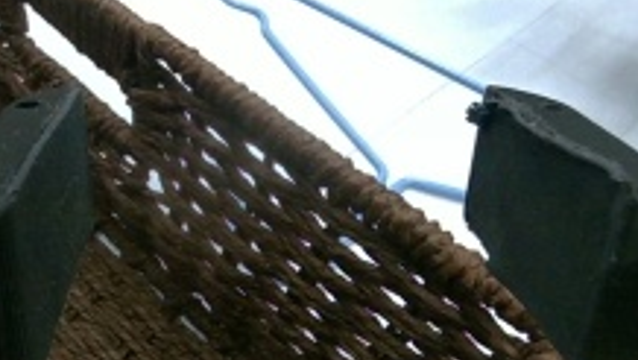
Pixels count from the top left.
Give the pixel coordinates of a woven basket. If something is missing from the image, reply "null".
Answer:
<308, 200>
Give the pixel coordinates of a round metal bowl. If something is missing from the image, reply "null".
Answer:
null
